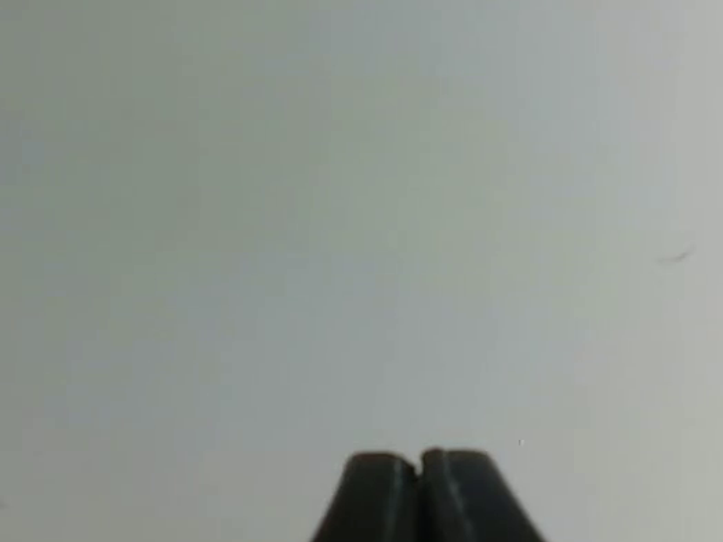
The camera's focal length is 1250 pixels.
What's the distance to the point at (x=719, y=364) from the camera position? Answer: Close to 41.8 centimetres.
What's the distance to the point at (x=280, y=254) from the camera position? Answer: Close to 42.7 centimetres.
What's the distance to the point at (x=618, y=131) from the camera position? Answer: Close to 40.5 centimetres.
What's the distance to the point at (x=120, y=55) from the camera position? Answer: Close to 41.9 centimetres.
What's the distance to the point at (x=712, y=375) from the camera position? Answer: Close to 41.9 centimetres.
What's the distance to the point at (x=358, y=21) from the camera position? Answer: Close to 40.7 centimetres.
